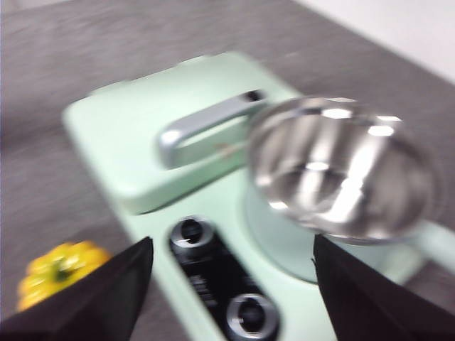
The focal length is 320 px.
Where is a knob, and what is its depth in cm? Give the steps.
Pixel: (252, 315)
Endpoints: (227, 317), (277, 317)
Size in pixels = 277 - 227 = 50 px
Actual size ≈ 4.1 cm
Depth = focal length · actual size / size in pixels = 320 · 4.1 / 50 = 26.2 cm
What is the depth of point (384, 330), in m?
0.07
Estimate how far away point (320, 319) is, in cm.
26.6
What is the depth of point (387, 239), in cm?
21.8
